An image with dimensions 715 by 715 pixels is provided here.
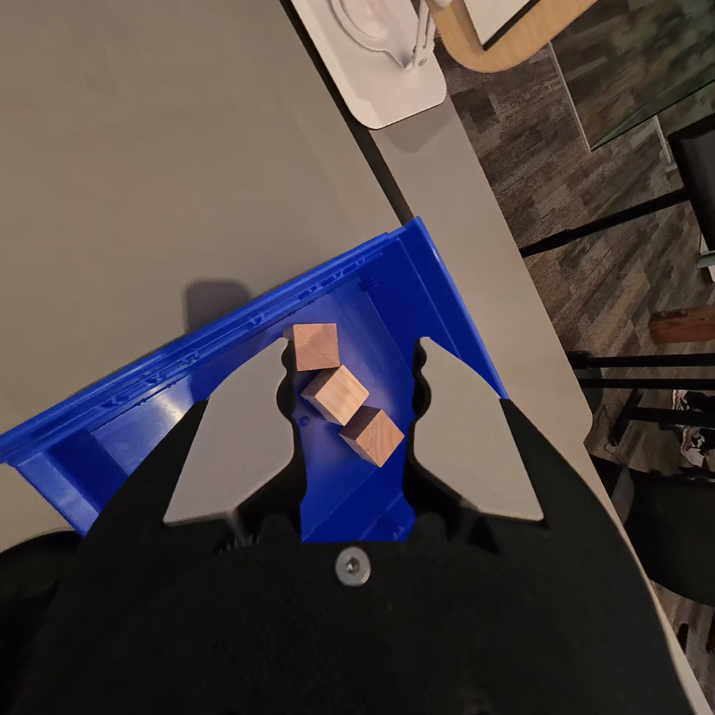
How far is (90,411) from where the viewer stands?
0.160m

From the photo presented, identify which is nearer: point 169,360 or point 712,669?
point 169,360

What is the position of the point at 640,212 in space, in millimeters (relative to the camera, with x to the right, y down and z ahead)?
(576, -294, 611)

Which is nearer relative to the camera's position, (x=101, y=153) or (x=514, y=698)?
(x=514, y=698)

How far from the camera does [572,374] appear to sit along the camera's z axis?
504mm

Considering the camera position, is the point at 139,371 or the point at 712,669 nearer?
the point at 139,371

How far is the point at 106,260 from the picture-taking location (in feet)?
0.736

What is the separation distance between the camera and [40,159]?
0.687 ft

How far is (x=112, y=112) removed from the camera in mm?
230

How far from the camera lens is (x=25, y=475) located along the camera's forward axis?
163 mm

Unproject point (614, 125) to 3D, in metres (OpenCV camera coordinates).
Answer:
(1.893, -1.711, 2.211)

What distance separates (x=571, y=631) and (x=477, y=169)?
1.636 ft

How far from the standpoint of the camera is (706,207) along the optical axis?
52.7 cm

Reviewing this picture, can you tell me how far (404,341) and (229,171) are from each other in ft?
0.750

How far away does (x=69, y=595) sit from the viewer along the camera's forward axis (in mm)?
50

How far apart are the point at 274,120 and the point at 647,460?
9.866ft

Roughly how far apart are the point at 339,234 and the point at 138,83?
0.194m
